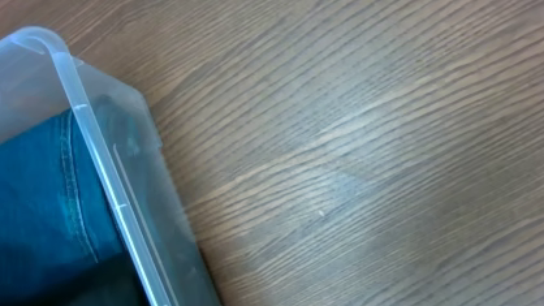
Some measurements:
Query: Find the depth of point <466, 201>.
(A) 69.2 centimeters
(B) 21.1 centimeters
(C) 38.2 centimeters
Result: (C)
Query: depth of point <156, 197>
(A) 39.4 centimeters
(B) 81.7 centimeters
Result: (A)
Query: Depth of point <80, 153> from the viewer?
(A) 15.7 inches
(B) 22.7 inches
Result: (A)
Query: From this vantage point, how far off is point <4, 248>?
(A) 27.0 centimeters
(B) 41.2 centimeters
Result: (B)
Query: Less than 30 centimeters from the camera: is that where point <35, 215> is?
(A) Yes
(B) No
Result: (B)
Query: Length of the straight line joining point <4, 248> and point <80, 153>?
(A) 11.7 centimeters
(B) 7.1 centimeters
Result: (A)
